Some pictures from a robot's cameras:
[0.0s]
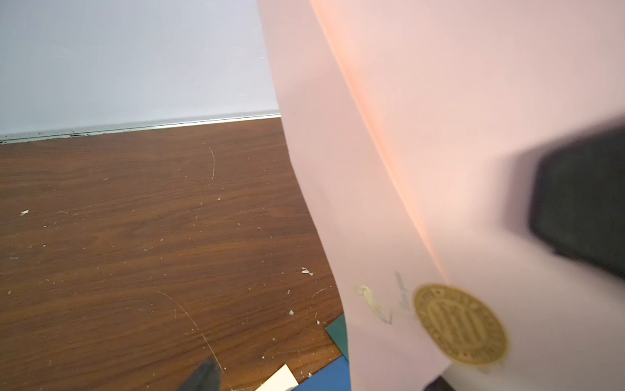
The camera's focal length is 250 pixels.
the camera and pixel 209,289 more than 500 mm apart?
Nope.
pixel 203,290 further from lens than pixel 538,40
Yep.
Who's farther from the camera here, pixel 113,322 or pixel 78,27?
It would be pixel 78,27.
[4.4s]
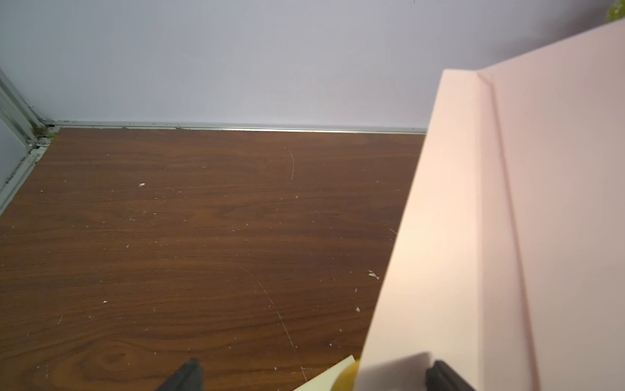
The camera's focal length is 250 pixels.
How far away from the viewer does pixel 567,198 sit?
96 mm, roughly.
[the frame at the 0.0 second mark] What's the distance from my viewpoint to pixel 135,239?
313 mm or so.
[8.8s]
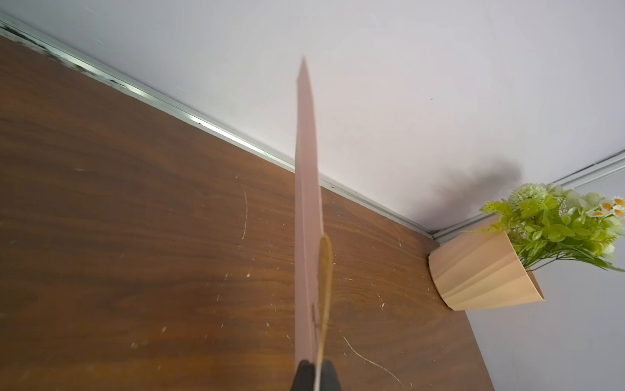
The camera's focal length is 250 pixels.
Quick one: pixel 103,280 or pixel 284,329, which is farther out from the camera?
Pixel 284,329, by depth.
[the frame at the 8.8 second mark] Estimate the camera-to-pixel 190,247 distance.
Its depth is about 235 mm.
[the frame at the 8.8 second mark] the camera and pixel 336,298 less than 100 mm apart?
Nope.
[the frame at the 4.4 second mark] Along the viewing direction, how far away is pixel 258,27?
Roughly 430 mm from the viewpoint.
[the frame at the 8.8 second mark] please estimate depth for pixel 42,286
Depth: 156 mm.
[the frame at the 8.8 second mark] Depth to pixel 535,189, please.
479 mm, roughly.
